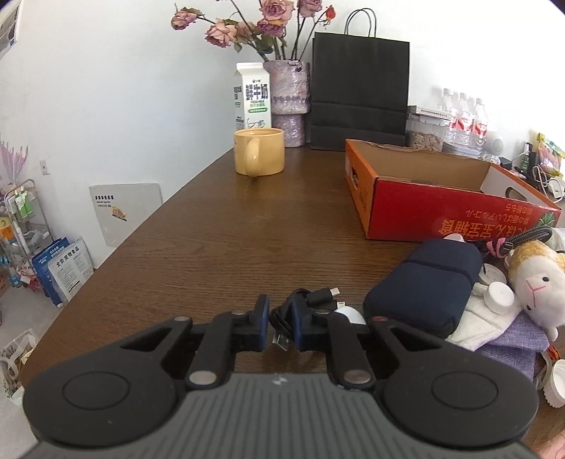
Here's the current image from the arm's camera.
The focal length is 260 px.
The black paper bag at x=360, y=75 needs to end up where the milk carton at x=251, y=85 is; how far left/right, up/down and forward/back should it go by the camera's axes?
[A] right: 26.4 cm; down: 4.6 cm; back: 0.5 cm
[B] left: 26.4 cm; up: 4.6 cm; back: 0.5 cm
[C] left: 26.4 cm; down: 4.6 cm; back: 0.5 cm
[D] right: 26.4 cm; up: 4.6 cm; back: 0.5 cm
C
To put the yellow mug where the black paper bag at x=360, y=75 is, should it go right or left in the photo?
[A] right
[B] left
A
In terms of the image's left and right, which way does the cardboard box at x=409, y=195 go to reach the milk carton at x=251, y=85?
[A] left
[B] right
A
In image coordinates, must the cardboard box at x=409, y=195 move up or down to reach the black paper bag at x=360, y=75?
[A] up
[B] down
A
is the yellow mug closer to the camera than the cardboard box at x=409, y=195 or farther? pick one please
[A] closer
[B] farther
B
The yellow mug narrower than 20 cm?
[A] Yes
[B] No
A
If the robot picked up the yellow mug and carried it over to the black paper bag at x=360, y=75, would it move up or down in the image?
[A] up
[B] down
A
